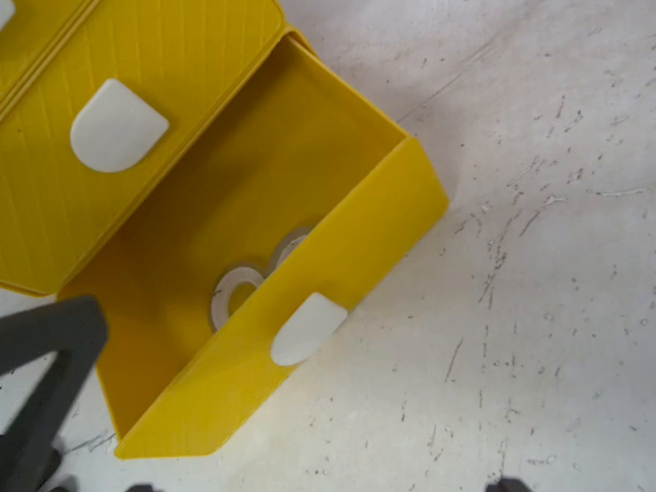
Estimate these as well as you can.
Input: Checking: how far is the spot at pixel x=492, y=414 from my camera right now? Roughly is fine.
Output: 8 inches
Input: When you look at this photo, can you tell me which of the two, the spot at pixel x=22, y=487 or the spot at pixel x=114, y=417, is positioned farther away from the camera that took it?
Output: The spot at pixel x=114, y=417
Input: What distance is the spot at pixel x=103, y=171 from the camera at? Roughly is fine.
Output: 9 inches
Input: camera to the spot at pixel x=276, y=230 distance pls
Roughly is fine.
Output: 12 inches
Input: How far away from the viewer does the spot at pixel x=586, y=220 sit? Roughly is fine.
Output: 9 inches
Input: Check whether the distance from the camera to the spot at pixel x=534, y=480 exceeds 3.8 inches. True or false?
Output: True
Input: Distance, the spot at pixel x=114, y=417 to the spot at pixel x=276, y=230? Roughly is fine.
Output: 5 inches
